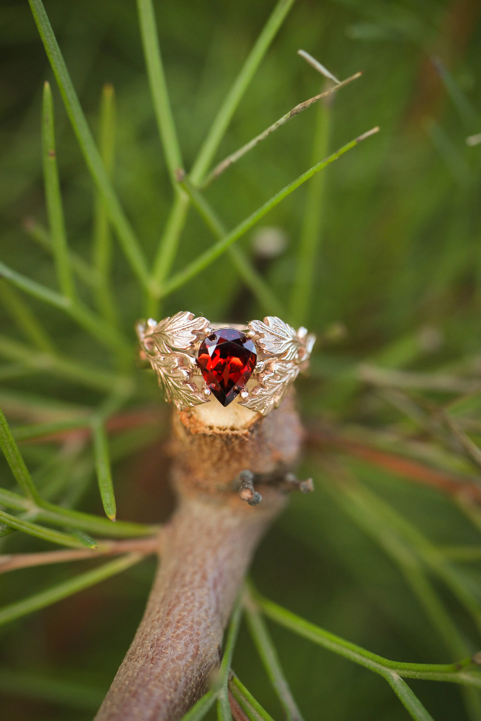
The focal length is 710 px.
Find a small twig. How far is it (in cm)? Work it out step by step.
Position in the image: (272, 128)
Edge pixels: (200, 186), (362, 73)
Span in the image = √((362 − 200)² + (186 − 73)²) = 198 px
Actual span ≈ 2.2 cm
Depth = focal length × actual span ÷ span in the image = 710 × 2.2 ÷ 198 = 7.9 cm
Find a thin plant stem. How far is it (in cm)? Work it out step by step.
Position in the image: (101, 210)
Edge pixels: (103, 316), (107, 83)
Span in the image = √((107 − 103)² + (316 − 83)²) = 233 px
Actual span ≈ 3.4 cm
Depth = focal length × actual span ÷ span in the image = 710 × 3.4 ÷ 233 = 10.4 cm
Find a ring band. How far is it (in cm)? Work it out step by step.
Position in the image: (225, 360)
Edge pixels: (141, 354), (307, 364)
Span in the image = √((307 − 141)² + (364 − 354)²) = 166 px
Actual span ≈ 1.7 cm
Depth = focal length × actual span ÷ span in the image = 710 × 1.7 ÷ 166 = 7.3 cm
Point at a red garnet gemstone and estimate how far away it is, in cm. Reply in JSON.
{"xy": [226, 363], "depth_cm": 7.3}
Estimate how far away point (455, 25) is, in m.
0.135
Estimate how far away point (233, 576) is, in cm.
8.5
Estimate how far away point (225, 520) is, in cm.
8.6
